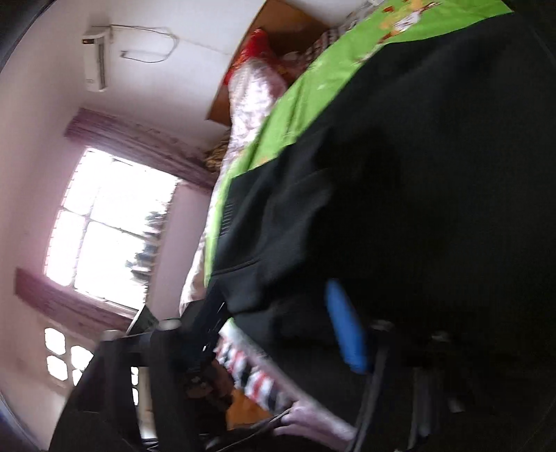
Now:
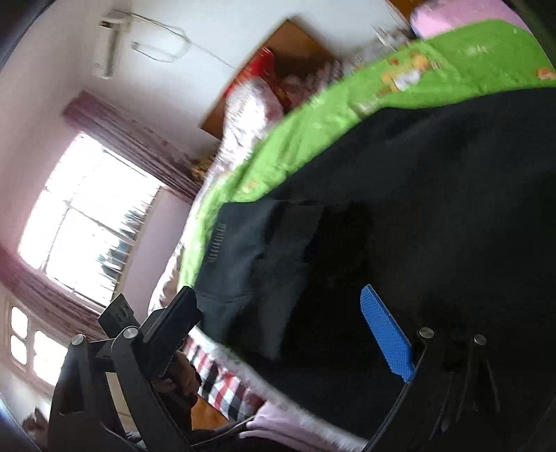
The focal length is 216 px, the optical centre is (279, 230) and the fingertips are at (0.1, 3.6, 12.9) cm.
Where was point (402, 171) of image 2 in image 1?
[422, 103]
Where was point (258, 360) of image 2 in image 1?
[282, 350]
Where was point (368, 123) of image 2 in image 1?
[373, 64]
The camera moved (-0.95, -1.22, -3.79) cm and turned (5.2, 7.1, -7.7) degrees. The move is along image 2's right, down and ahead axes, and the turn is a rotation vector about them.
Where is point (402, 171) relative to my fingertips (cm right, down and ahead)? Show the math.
Same point in image 1: (422, 103)
Lens distortion: too large to triangulate
Depth ~ 16.0 cm
Right of the camera ~ 10.7 cm
Down from the camera ~ -5.2 cm
From the fingertips = (right, down, depth) - fingertips = (10.7, -5.2, 16.0) - (0.1, 3.6, 12.9) = (10.6, -8.8, 3.1) cm
If I closed now, would that point be between the fingertips? no
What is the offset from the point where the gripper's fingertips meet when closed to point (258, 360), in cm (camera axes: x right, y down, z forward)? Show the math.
Same point in image 1: (282, 350)
Lens distortion: too large to triangulate
Depth ~ 19.1 cm
Right of the camera ~ -2.2 cm
Down from the camera ~ 13.3 cm
From the fingertips = (right, down, depth) - fingertips = (-2.2, 13.3, 19.1) - (0.1, 3.6, 12.9) = (-2.3, 9.7, 6.2) cm
If I closed now, would that point be between the fingertips? no
